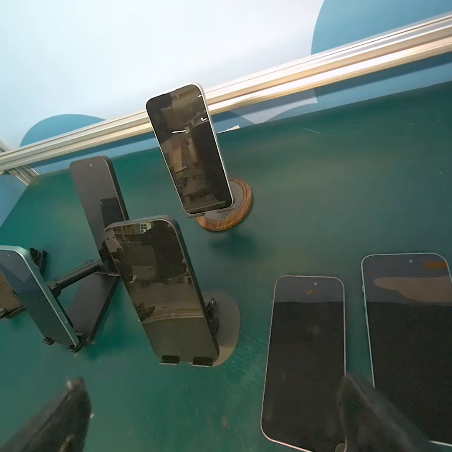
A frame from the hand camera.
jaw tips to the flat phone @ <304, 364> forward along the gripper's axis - 4.8 inches
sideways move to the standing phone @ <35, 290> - Left 8.0 inches
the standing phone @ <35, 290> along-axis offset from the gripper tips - 8.3 inches
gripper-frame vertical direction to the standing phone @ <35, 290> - Down
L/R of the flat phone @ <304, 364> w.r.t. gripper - Right
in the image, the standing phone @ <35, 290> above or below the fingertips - Above
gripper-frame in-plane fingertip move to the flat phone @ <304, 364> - Right 3.7 inches, down 5.5 inches
